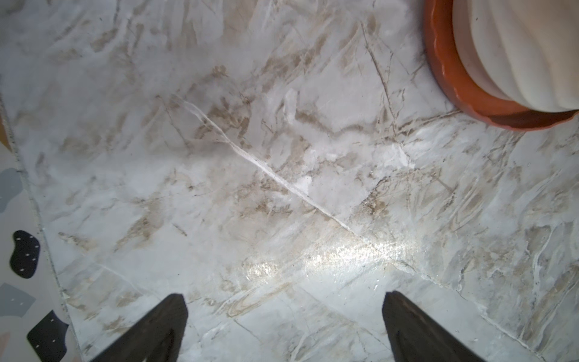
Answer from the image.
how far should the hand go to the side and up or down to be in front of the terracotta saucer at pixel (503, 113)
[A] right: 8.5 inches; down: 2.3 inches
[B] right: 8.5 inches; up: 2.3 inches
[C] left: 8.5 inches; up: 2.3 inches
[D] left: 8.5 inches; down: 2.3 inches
B
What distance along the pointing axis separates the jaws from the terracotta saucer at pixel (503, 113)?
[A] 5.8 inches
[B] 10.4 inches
A
